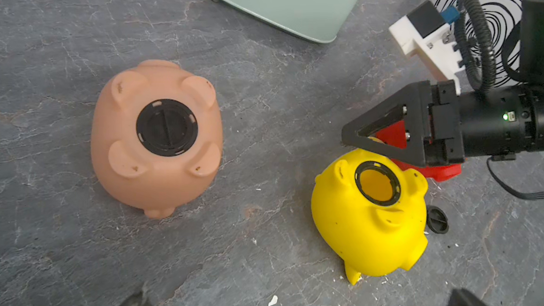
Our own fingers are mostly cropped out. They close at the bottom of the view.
Determine whether the gripper is lined up with the pale pink piggy bank near (156, 136) to a tolerance of 50mm. -> no
what's the side-to-side gap from the fingers to the yellow piggy bank near (370, 215)
I need it in mm. -> right by 63mm
Approach-axis distance from fingertips to the pale pink piggy bank near (156, 136), please. I need it in mm. -> roughly 146mm
